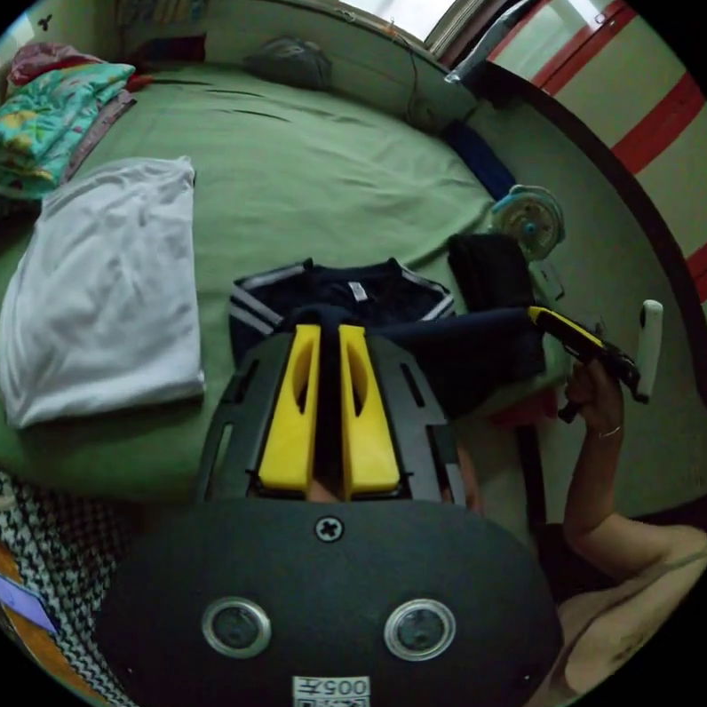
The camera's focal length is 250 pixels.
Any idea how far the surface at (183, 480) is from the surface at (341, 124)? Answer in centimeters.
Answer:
Approximately 131.9 cm.
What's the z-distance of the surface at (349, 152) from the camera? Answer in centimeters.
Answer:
Approximately 71.0 cm.
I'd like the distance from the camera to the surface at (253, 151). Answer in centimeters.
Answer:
Approximately 49.8 cm.
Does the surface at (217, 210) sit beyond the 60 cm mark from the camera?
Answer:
No.
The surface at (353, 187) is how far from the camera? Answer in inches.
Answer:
Approximately 24.3 in.
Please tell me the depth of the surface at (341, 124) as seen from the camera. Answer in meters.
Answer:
Approximately 0.814 m.
